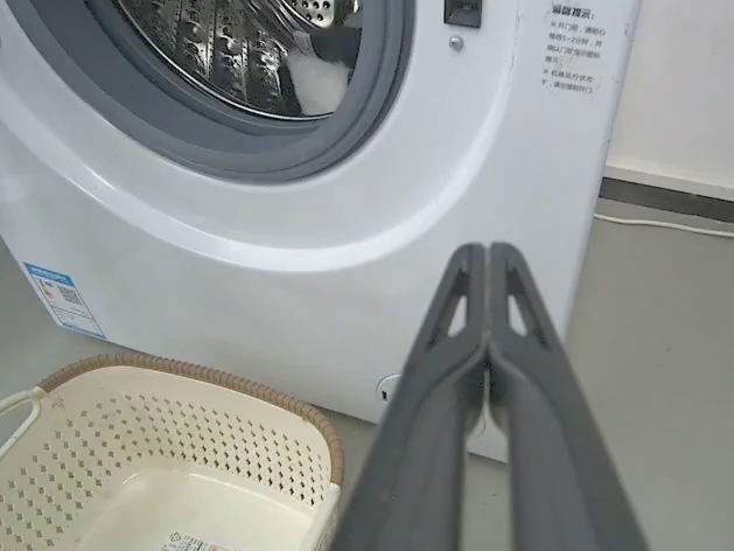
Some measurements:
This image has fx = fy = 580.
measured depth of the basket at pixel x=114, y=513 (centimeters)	63
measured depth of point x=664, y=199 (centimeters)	87
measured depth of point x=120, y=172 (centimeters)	56
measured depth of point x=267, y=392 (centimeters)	54
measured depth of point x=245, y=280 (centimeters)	55
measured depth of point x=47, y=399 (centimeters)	57
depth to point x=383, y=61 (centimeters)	36
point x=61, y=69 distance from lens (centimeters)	50
